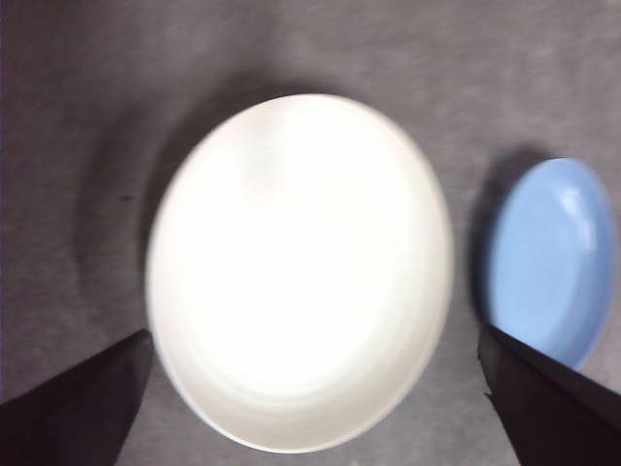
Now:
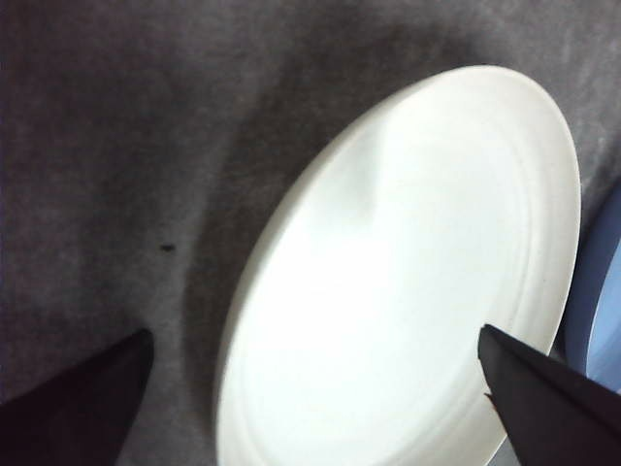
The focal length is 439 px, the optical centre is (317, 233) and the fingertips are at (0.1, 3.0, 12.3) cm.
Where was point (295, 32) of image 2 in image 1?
[201, 86]
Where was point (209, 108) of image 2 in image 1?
[146, 121]
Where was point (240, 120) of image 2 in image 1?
[169, 130]
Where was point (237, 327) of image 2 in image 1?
[157, 227]
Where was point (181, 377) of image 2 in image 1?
[138, 283]
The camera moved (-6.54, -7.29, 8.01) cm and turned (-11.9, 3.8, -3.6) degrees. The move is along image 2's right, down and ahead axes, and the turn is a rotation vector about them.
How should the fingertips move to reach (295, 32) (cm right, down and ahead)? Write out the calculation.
Match in image 1: (201, 86)
Lens distortion: small
Without the rotation = (201, 86) rotated by (11.9, -3.8, 3.6) degrees = (169, -38)
Disparity in x = 169 - 295 = -126 px
Pixels from centre = 169 - 317 = -148 px
Depth = (focal length * move right - pixels from centre * move ahead) / disparity = (439 * (-6.54) - (-148) * 8.01) / (-126) = (-2871.06 - (-1185.48)) / (-126) = -1685.58 / (-126) = 13.4 cm
Right of the camera = (x - centre x) * depth / focal length = (295 - 317) * 13.4 / 439 = -0.7 cm
Down from the camera = (y - centre y) * depth / focal length = (32 - 233) * 13.4 / 439 = -6.1 cm
Offset = (right, down, depth) - fingertips = (-0.7, -6.1, 13.4) - (0.1, 3.0, 12.3) = (-0.8, -9.1, 1.1) cm
Is that point where the fingertips would close? no
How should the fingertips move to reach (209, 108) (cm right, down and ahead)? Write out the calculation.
Match in image 1: (146, 121)
Lens distortion: small
Without the rotation = (146, 121) rotated by (11.9, -3.8, 3.6) degrees = (107, -2)
Disparity in y = -2 - 108 = -110 px
Pixels from centre = -2 - 233 = -235 px
Depth = (focal length * move down - pixels from centre * move ahead) / disparity = (439 * (-7.29) - (-235) * 8.01) / (-110) = (-3200.31 - (-1882.35)) / (-110) = -1317.96 / (-110) = 12.0 cm
Right of the camera = (x - centre x) * depth / focal length = (209 - 317) * 12.0 / 439 = -3.0 cm
Down from the camera = (y - centre y) * depth / focal length = (108 - 233) * 12.0 / 439 = -3.4 cm
Offset = (right, down, depth) - fingertips = (-3.0, -3.4, 12.0) - (0.1, 3.0, 12.3) = (-3.1, -6.4, -0.3) cm
Is that point where the fingertips would close? no
